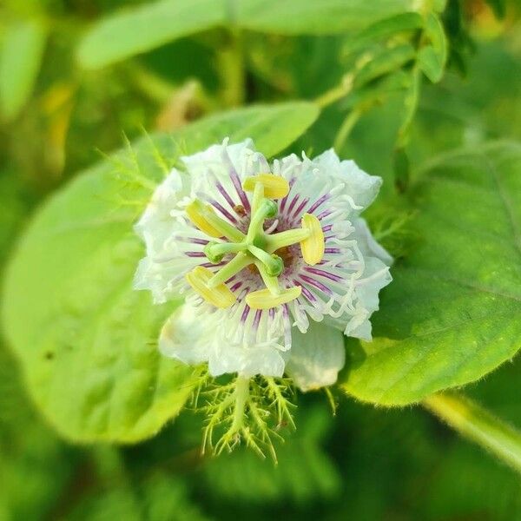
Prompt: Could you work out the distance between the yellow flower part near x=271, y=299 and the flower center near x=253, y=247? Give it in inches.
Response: 0.3 in

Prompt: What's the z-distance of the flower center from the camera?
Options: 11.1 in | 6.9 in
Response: 6.9 in

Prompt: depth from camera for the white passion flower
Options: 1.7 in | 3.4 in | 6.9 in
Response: 6.9 in

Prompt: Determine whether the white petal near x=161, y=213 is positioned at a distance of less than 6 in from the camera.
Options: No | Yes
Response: No

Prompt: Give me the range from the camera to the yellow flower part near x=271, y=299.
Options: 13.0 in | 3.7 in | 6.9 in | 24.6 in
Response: 6.9 in

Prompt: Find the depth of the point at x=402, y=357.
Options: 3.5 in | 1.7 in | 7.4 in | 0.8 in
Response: 7.4 in

